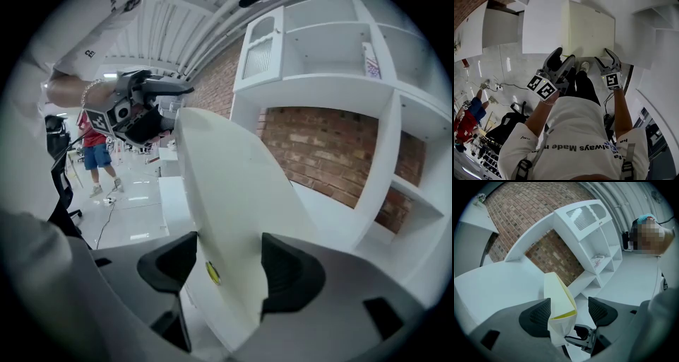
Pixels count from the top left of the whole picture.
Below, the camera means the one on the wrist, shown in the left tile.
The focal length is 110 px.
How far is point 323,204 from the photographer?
38.3 cm

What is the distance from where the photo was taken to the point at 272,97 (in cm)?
46.2

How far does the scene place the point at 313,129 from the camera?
1.509ft

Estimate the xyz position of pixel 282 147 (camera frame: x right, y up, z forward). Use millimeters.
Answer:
(355, 209, 622)

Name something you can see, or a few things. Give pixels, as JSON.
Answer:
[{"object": "board", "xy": [233, 198]}]

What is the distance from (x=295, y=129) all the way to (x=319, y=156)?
216mm

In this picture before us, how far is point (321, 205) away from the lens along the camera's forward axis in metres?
0.390

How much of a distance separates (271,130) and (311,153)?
0.312 metres

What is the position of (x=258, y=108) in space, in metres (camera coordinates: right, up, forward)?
(0.214, 0.488, 0.631)

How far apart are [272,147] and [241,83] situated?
435 mm

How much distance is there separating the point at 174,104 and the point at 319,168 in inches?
130.12

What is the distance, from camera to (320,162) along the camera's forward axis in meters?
0.453

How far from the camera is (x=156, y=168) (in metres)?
1.771

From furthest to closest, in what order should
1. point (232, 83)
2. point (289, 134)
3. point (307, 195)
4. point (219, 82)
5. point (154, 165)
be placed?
point (154, 165)
point (219, 82)
point (232, 83)
point (289, 134)
point (307, 195)

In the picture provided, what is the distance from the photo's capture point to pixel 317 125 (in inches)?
17.06

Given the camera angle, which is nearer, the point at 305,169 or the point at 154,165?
the point at 305,169

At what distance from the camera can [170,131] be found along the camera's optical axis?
0.189 meters

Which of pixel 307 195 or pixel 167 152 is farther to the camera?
pixel 167 152
